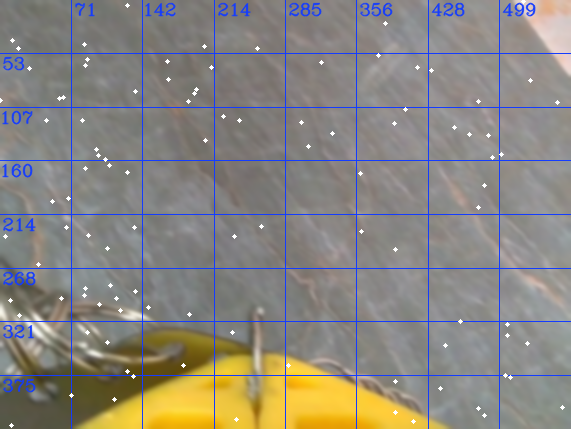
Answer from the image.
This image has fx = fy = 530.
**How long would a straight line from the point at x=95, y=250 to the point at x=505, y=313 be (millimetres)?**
248

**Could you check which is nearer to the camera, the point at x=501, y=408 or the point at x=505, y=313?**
point at x=501, y=408

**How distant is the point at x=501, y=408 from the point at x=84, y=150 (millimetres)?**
255

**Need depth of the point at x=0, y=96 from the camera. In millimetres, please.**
248

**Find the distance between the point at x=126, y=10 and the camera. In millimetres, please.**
326

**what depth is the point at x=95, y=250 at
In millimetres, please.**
230

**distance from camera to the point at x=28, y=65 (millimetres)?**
266

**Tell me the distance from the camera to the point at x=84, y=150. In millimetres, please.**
254

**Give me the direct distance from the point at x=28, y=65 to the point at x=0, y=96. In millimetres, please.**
28

